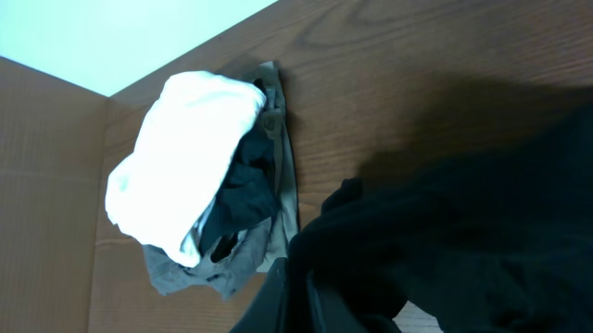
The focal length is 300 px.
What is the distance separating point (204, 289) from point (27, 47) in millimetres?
549

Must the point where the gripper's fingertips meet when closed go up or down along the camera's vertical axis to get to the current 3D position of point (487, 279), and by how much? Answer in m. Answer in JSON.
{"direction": "down", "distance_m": 0.071}

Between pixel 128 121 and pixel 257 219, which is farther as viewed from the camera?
pixel 128 121

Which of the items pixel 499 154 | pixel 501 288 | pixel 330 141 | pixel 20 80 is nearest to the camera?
pixel 501 288

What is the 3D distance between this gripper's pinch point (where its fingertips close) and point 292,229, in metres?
0.292

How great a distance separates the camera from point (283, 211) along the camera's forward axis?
393 mm

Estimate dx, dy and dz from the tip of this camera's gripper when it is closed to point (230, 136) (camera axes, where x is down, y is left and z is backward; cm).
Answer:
(-6.7, 7.3, -23.2)

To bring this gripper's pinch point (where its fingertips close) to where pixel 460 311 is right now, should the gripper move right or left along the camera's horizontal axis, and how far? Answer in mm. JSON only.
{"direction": "right", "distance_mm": 152}

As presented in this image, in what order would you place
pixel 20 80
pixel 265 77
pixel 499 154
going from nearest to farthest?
pixel 499 154 < pixel 265 77 < pixel 20 80

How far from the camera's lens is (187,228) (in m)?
0.325

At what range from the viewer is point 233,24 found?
0.541 metres

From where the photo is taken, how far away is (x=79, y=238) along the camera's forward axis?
1.995 ft

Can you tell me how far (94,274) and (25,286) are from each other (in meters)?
0.105

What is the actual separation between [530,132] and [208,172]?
0.330m

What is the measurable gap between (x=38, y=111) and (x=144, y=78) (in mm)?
209

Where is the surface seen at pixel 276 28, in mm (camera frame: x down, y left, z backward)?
(-225, 36, -486)

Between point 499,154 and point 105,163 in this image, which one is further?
point 105,163

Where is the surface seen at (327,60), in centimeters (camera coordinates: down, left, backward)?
(-15.0, -4.1, -42.4)

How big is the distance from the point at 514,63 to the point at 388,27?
0.152 m

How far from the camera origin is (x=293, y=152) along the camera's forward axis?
1.385 ft

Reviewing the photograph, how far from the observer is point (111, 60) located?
1.979 feet

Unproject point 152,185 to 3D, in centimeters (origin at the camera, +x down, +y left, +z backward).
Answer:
(2.2, 17.3, -35.6)

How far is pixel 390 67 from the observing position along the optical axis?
1.233 ft

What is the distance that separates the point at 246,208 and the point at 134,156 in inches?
7.06

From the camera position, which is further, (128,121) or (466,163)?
(128,121)

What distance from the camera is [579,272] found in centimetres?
24.9

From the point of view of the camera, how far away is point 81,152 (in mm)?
647
